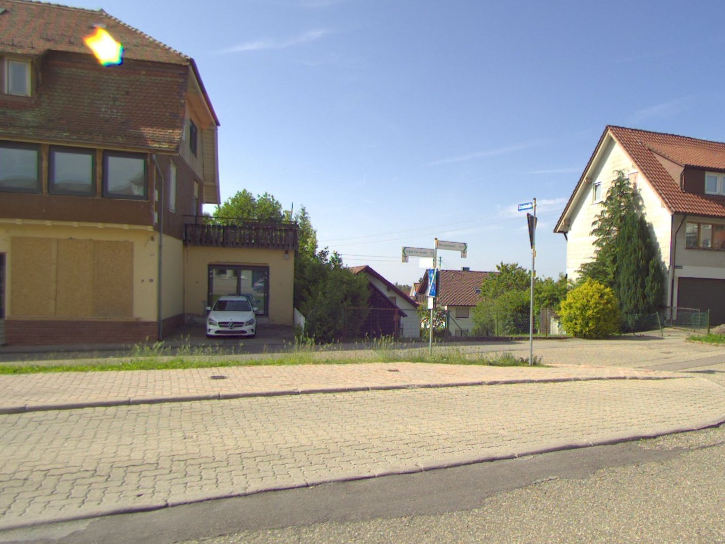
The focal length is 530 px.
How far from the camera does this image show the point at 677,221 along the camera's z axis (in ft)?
83.4

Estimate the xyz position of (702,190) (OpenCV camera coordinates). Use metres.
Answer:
(18.09, -4.20, 26.38)

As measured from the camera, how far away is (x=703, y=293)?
2602cm

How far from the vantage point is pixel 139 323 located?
2009 cm

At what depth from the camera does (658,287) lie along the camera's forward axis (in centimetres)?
2513

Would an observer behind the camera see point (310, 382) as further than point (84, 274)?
No

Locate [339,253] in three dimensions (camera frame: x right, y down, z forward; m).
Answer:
(-1.05, -0.84, 25.55)

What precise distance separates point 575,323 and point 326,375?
16.3 metres

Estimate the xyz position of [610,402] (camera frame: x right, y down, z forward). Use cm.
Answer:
(349, 176, 702)

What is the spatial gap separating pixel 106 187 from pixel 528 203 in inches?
584

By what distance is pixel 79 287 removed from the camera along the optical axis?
65.3 feet

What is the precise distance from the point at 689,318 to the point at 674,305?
2.86 meters

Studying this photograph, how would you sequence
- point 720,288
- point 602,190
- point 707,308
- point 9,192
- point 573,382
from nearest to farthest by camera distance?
point 573,382 < point 9,192 < point 707,308 < point 720,288 < point 602,190

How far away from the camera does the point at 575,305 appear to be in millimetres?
21314

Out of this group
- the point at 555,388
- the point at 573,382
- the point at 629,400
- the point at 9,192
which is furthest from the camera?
the point at 9,192

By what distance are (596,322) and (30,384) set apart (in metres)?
19.7

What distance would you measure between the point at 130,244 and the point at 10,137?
4.79 metres

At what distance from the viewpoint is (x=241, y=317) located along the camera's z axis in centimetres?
2063

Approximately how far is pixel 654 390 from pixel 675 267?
20.8 metres

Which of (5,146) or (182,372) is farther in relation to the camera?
(5,146)

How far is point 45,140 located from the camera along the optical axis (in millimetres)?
19232

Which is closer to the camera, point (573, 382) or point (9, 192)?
point (573, 382)

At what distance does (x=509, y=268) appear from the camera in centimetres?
5100
